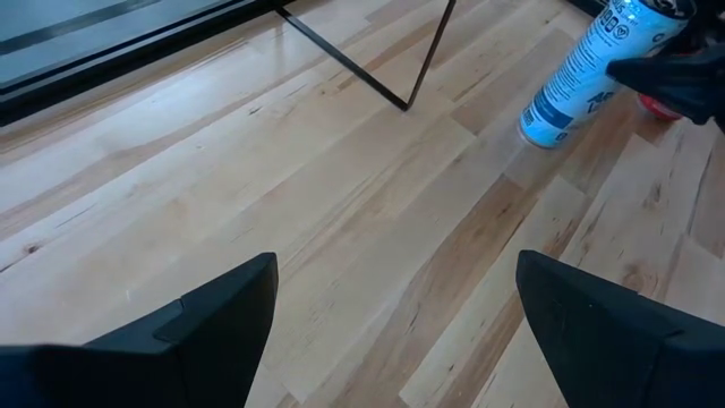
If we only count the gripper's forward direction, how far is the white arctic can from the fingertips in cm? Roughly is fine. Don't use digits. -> twenty-one centimetres
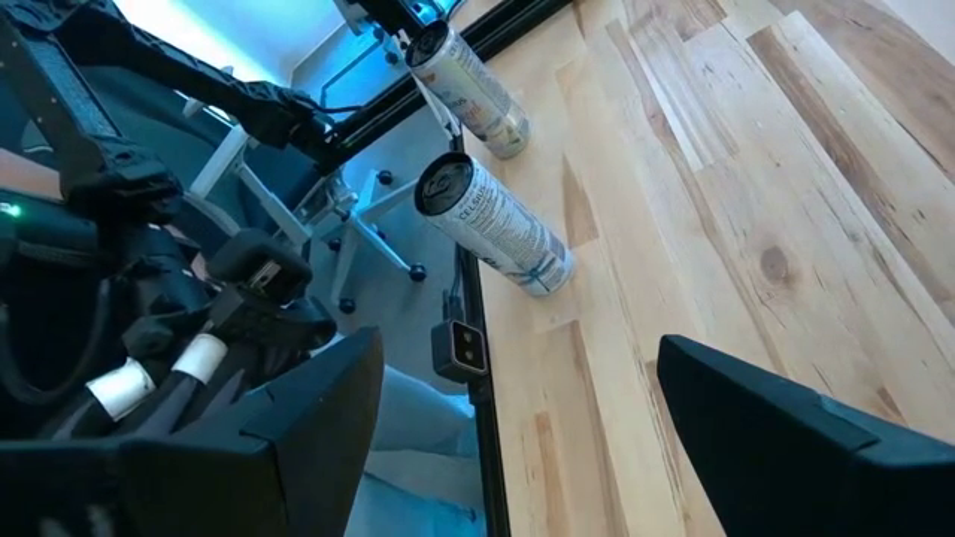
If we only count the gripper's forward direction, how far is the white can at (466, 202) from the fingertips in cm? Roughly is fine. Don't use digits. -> twenty-four centimetres
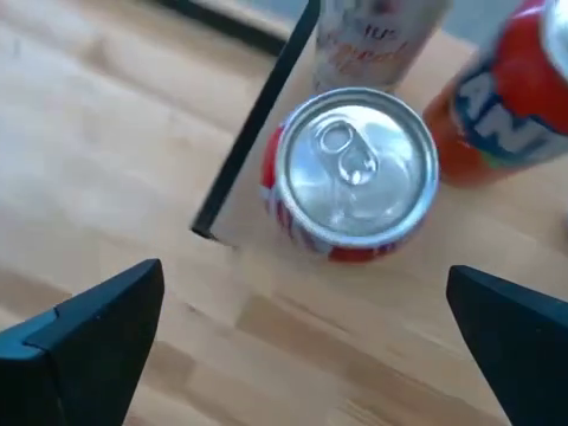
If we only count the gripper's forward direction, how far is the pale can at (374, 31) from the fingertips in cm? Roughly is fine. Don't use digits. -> eight centimetres
